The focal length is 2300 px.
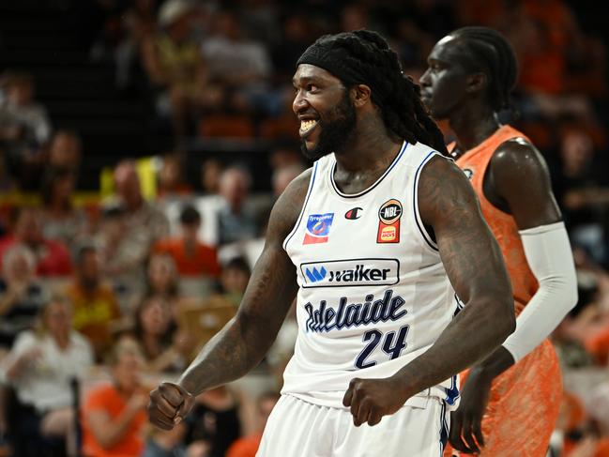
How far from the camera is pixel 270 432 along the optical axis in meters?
6.79

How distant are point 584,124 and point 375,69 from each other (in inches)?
905

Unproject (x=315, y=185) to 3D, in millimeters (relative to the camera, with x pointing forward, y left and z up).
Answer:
(7273, -36, 136)

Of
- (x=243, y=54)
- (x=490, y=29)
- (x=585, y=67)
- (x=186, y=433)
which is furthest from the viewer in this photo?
(x=585, y=67)

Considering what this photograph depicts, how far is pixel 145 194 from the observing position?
24.3 meters

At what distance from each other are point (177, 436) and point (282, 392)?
28.1 ft

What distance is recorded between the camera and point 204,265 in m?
20.8

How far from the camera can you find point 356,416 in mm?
5633

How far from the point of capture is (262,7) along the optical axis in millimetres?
29469

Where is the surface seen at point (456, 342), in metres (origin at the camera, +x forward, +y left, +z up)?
(6.03, -0.40, -0.30)

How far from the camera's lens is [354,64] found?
6.89 m

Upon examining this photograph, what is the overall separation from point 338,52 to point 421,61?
75.4ft

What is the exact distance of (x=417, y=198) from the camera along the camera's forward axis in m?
6.63

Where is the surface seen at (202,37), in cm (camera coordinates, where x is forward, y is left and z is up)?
(2766, 123, 230)

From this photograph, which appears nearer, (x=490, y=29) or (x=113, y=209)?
(x=490, y=29)

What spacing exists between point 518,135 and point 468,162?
0.70 ft

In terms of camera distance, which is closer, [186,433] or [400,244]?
[400,244]

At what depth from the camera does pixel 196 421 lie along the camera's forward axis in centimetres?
1612

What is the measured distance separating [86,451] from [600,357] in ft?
18.1

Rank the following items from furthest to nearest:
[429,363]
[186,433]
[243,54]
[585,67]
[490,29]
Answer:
[585,67], [243,54], [186,433], [490,29], [429,363]

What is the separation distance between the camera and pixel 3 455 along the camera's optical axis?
16.0 m

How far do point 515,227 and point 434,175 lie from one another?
1.66 meters

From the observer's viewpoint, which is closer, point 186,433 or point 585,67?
point 186,433
